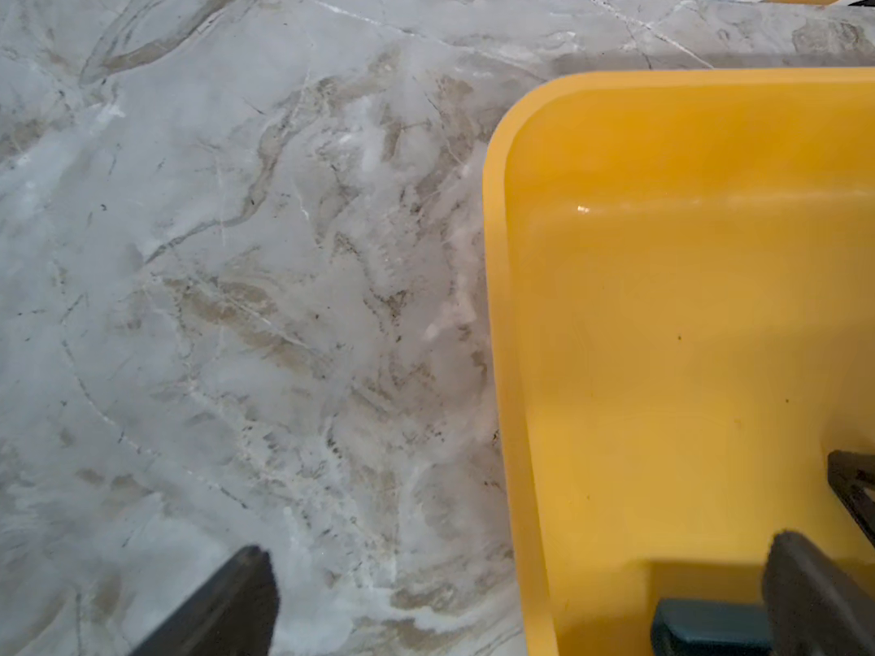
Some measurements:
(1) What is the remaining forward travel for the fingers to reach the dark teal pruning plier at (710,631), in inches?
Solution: About 1.8 inches
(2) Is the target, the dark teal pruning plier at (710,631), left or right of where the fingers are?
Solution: Right
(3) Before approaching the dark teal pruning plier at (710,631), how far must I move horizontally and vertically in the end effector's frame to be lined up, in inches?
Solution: Right: 2.6 inches, down: 3.8 inches
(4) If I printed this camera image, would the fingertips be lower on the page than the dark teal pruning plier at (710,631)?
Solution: No
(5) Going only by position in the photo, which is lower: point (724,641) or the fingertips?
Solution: Point (724,641)
